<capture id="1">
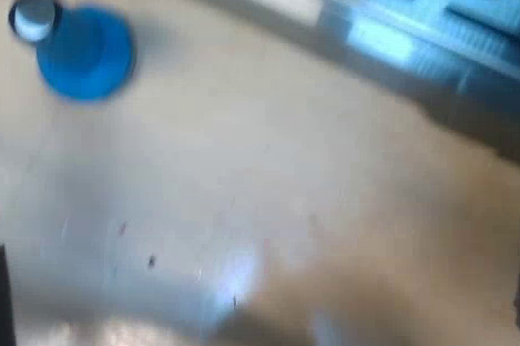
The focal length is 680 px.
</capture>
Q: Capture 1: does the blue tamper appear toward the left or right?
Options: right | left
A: left
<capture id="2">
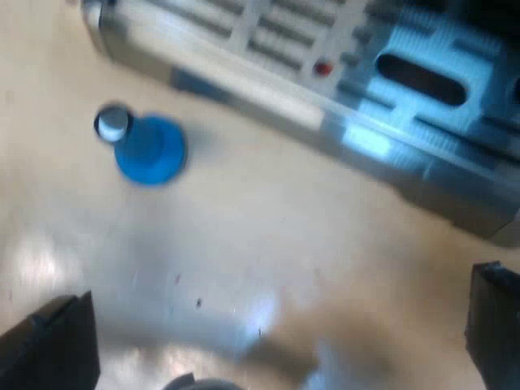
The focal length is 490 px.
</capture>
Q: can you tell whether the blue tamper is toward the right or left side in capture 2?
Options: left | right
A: left
